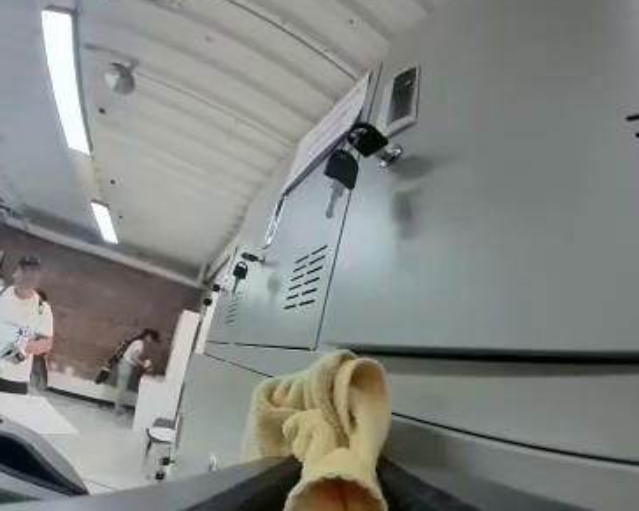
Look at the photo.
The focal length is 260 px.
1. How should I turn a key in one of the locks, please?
Gently, without forcing it
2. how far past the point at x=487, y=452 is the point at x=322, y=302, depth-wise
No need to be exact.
That's about 6 inches.
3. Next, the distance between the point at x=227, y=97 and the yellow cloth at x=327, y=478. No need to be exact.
Around 85 inches, point to point.
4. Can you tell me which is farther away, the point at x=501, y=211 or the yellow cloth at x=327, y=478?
The point at x=501, y=211.
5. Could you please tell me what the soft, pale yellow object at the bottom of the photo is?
A piece of cloth
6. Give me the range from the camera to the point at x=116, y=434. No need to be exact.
I'd estimate 103 inches.
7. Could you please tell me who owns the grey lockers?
I'm sorry, but I can't tell who owns the lockers from this photo.
